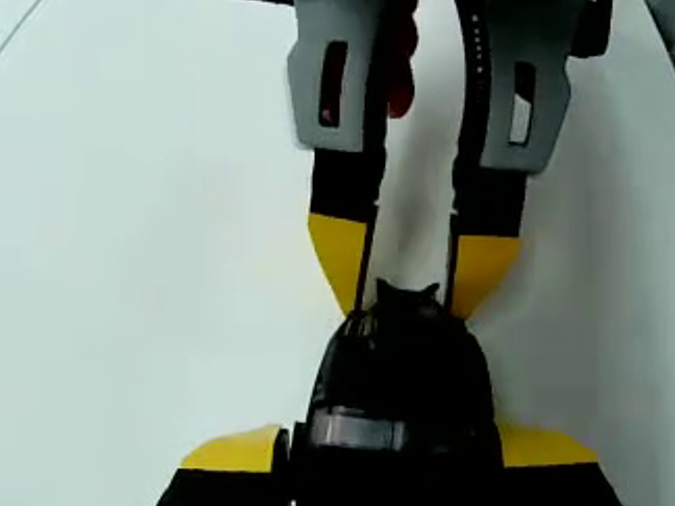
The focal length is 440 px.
Q: I'm wondering how far point (380, 273) is from point (255, 125). (in inches) Answer in a sentence.
A: The straight-line distance between point (255, 125) and point (380, 273) is 4.2 inches.
Q: Quick one: depth of point (346, 442) (inches)? Answer in a sentence.
A: Relative to the camera, point (346, 442) sits at a depth of 3.4 inches.
Q: Okay, how far behind point (380, 273) does point (255, 125) sit (inches)? Answer in a sentence.
A: The depth gap between point (380, 273) and the farther point (255, 125) is 1.5 inches.
Q: Camera distance of point (571, 286) (inches)? Answer in a sentence.
A: Point (571, 286) lies at roughly 7.1 inches from the camera.
Q: How far from the camera would you say point (65, 442) is (inches)? Answer in a sentence.
A: The distance from the camera to point (65, 442) is 6.9 inches.
Q: For the log: distance between point (65, 442) and point (134, 144) (inches)? Answer in a sentence.
A: The actual distance between point (65, 442) and point (134, 144) is close to 6.6 inches.
Q: What depth does the camera see point (134, 144) at (inches)? Answer in a sentence.
A: Along the camera's viewing axis, point (134, 144) is 9.3 inches out.
Q: For this image, determine the depth of point (57, 265). (in inches) Answer in a sentence.
A: Point (57, 265) is at a depth of 8.4 inches.
